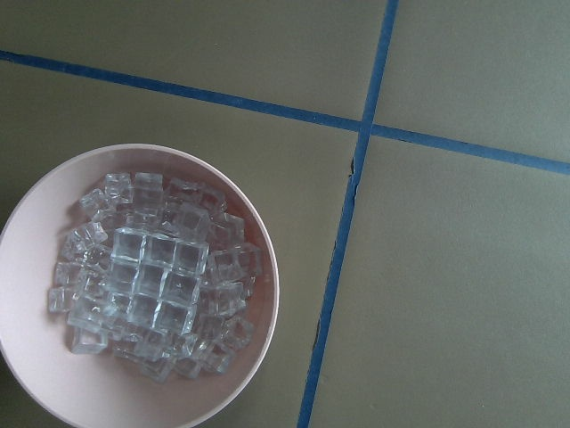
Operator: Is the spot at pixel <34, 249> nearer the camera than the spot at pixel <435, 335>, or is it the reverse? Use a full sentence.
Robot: Checking the spot at pixel <34, 249> against the spot at pixel <435, 335>, the one with less depth is the spot at pixel <34, 249>.
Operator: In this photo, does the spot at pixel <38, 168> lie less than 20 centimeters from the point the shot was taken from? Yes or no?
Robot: No
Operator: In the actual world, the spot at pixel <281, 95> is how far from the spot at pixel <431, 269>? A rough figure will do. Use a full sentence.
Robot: The real-world distance between the spot at pixel <281, 95> and the spot at pixel <431, 269> is approximately 21 centimeters.
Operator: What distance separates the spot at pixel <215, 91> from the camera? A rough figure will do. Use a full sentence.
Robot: The depth of the spot at pixel <215, 91> is 38 centimeters.
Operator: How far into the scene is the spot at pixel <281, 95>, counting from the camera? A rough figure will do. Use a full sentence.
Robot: The spot at pixel <281, 95> sits 38 centimeters from the camera.
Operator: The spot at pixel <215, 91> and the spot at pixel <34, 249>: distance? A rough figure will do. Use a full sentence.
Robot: The 3D distance between the spot at pixel <215, 91> and the spot at pixel <34, 249> comes to 20 centimeters.
